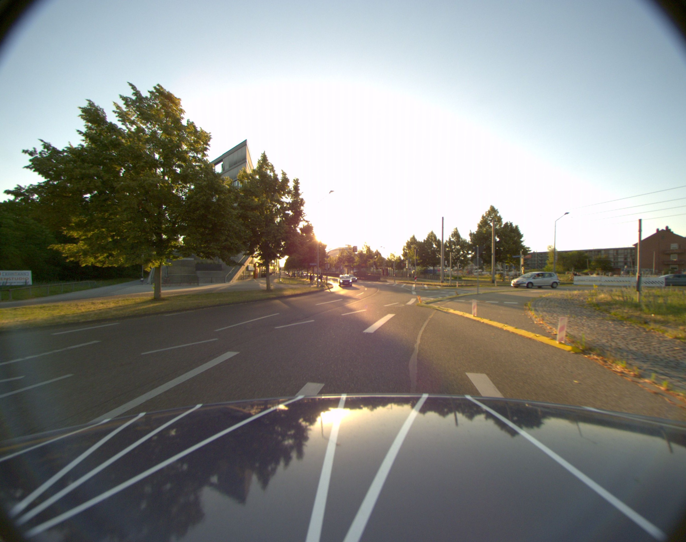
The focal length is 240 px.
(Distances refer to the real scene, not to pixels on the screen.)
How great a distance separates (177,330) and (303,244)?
14.7 m

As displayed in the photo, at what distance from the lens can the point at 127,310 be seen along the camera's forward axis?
11.6m

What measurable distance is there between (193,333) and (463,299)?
13.2 metres

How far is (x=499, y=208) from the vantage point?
159 feet

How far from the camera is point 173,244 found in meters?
15.6

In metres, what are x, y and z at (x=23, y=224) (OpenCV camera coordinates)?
(-44.03, -6.83, 33.09)

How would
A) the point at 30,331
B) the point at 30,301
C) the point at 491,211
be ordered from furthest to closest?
the point at 491,211 > the point at 30,301 > the point at 30,331

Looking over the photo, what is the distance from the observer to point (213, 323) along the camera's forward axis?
326 inches

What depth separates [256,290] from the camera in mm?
23870

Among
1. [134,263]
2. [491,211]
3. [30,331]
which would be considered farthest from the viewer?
[491,211]

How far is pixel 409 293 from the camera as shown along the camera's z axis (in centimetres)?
1889

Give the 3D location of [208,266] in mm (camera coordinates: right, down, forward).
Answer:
(-23261, -1164, 41200)

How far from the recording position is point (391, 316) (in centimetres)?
889

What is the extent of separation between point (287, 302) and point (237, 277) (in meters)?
31.9

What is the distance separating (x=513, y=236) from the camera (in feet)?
145

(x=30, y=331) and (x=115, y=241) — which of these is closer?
(x=30, y=331)

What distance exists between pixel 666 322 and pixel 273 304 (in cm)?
1433

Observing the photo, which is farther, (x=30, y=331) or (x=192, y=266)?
(x=192, y=266)

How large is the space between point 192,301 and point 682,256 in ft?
352

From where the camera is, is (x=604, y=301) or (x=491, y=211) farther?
(x=491, y=211)

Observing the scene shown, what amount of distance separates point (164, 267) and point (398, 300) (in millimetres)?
14137

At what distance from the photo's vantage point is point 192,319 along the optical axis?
934cm

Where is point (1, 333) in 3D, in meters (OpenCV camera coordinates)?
(-9.97, 1.75, 7.01)
